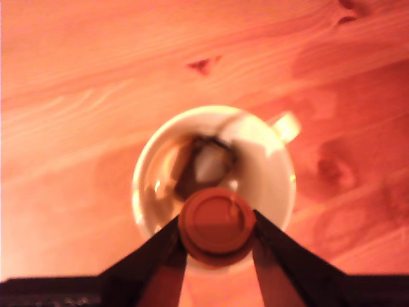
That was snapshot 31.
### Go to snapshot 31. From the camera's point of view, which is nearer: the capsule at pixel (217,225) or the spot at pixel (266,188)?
capsule at pixel (217,225)

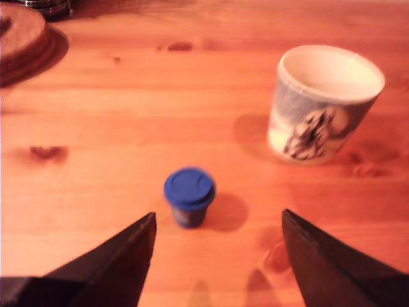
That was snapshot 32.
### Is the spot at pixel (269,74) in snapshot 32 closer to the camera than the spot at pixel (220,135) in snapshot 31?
no

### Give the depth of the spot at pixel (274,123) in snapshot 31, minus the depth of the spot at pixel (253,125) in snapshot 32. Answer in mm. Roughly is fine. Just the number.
-118

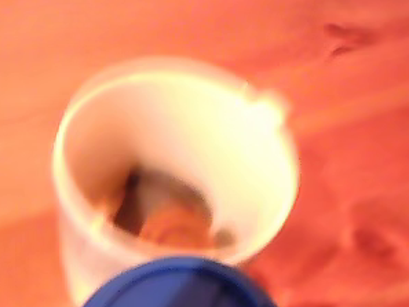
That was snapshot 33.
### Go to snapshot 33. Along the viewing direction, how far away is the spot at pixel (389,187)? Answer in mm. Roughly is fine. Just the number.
335

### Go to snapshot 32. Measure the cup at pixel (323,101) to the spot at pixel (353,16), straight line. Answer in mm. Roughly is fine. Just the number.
347

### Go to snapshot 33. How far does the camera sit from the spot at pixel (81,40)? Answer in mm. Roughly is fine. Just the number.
349

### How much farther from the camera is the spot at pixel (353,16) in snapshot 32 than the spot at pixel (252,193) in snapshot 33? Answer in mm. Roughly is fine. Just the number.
232

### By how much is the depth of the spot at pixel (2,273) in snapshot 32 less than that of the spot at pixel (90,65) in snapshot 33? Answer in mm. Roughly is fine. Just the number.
161

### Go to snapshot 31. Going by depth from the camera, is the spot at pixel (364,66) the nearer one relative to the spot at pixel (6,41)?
no

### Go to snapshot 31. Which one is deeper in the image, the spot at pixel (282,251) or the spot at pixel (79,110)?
spot at pixel (79,110)

